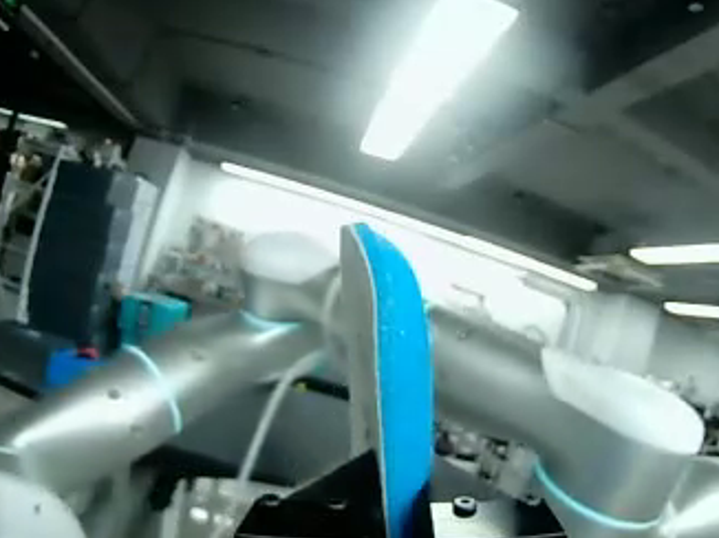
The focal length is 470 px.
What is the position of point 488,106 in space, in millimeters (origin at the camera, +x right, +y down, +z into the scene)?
(969, -1255, 3337)

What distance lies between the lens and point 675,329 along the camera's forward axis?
5.024 meters

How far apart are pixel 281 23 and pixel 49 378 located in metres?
2.940

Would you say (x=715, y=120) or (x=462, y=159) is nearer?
(x=715, y=120)

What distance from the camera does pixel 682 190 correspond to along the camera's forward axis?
327.9 cm

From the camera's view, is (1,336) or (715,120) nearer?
(1,336)

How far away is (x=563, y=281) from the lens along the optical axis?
5.357 metres

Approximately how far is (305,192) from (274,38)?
2.158 metres

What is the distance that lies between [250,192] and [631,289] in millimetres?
4919

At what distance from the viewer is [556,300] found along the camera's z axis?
537.2 cm

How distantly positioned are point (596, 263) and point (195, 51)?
4.987 meters

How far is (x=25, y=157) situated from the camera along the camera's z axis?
418.0 centimetres

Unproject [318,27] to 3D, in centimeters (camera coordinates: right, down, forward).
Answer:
(-33.0, -179.0, 313.0)

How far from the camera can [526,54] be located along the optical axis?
264.2cm

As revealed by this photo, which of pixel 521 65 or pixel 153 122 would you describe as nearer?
pixel 521 65

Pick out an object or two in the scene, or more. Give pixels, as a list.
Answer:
- insole [382,347]

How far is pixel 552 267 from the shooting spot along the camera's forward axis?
5.290 meters

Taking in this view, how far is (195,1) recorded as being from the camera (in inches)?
124.50
